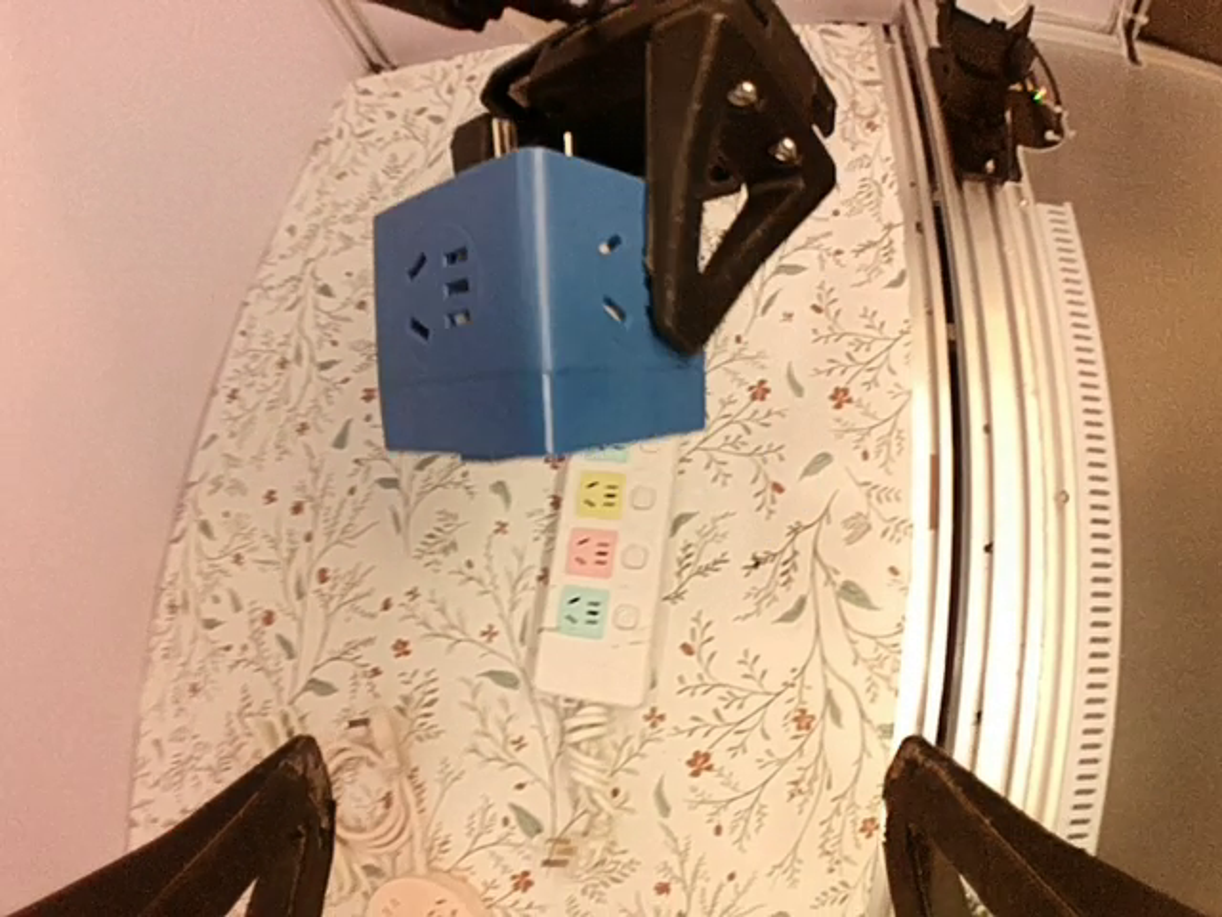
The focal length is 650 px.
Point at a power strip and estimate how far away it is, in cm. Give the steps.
Pixel: (608, 564)
Edges: (552, 559), (664, 575)
Size in the image = sqrt((664 - 552)^2 + (575 - 559)^2) = 113 px
Physical size ≈ 7.9 cm
Distance = focal length * physical size / size in the image = 650 * 7.9 / 113 = 45.4 cm
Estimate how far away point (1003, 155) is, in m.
0.49
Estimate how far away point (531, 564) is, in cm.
48.8
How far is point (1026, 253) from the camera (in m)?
0.47
